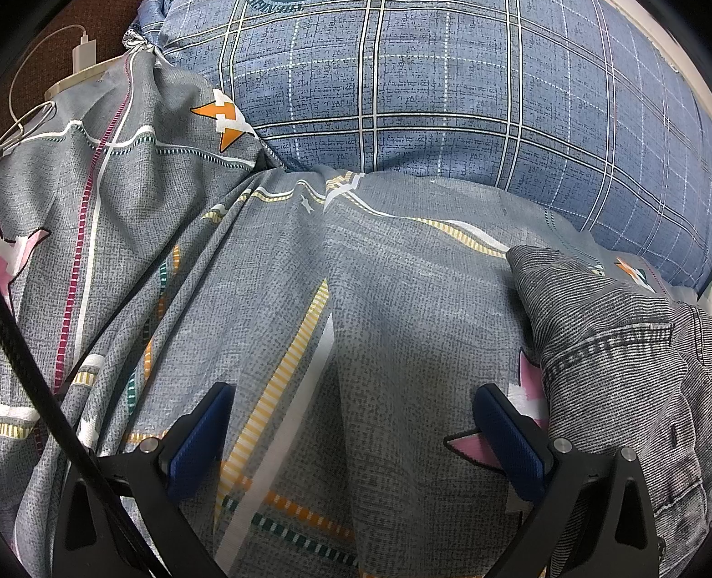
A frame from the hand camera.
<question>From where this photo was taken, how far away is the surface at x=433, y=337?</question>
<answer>5.1 inches</answer>
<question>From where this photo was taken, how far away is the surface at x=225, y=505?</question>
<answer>2.5 inches</answer>
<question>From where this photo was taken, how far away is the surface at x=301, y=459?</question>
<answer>3.3 inches</answer>
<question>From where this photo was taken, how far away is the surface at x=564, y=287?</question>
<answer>4.1 inches</answer>
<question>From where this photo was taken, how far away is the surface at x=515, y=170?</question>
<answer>10.2 inches</answer>
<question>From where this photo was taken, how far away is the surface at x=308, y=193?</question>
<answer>8.7 inches</answer>
